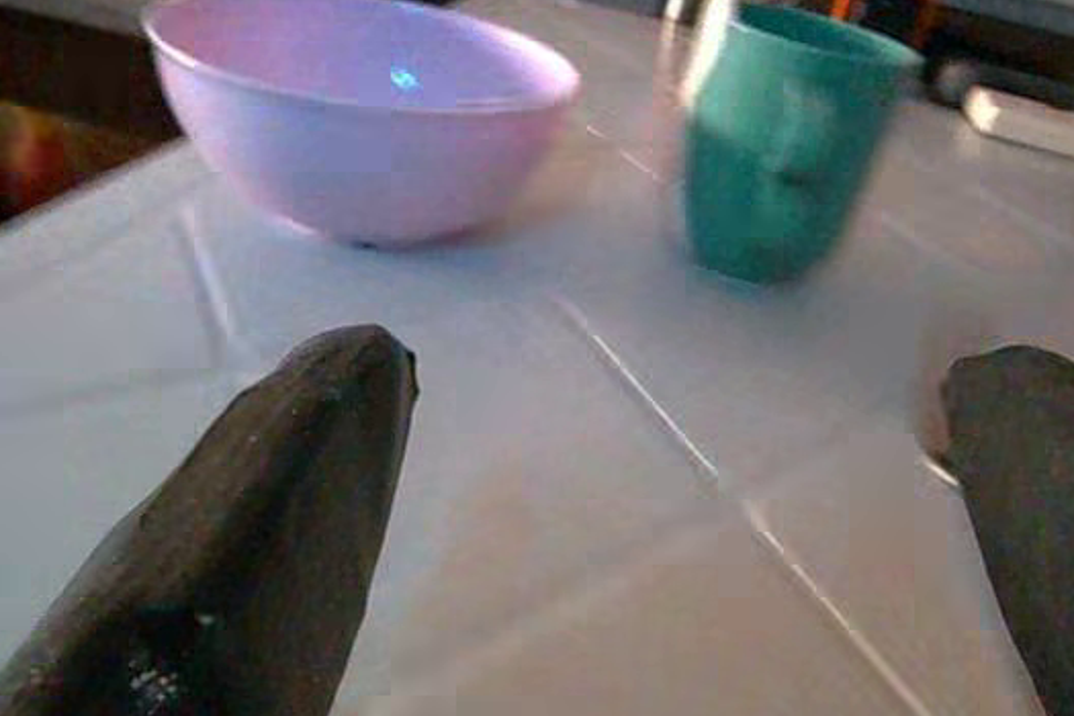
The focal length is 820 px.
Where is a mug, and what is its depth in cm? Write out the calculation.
Position in the image: (794, 99)
Endpoints: (686, 102), (863, 182)
Size in pixels = sqrt((863 - 686)**2 + (182 - 102)**2) = 194 px
Physical size ~ 6.7 cm
Depth = focal length * physical size / size in pixels = 820 * 6.7 / 194 = 28.3 cm
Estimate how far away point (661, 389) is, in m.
0.237
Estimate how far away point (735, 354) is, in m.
0.261
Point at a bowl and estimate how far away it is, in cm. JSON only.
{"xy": [389, 121], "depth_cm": 22.6}
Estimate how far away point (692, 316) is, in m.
0.277
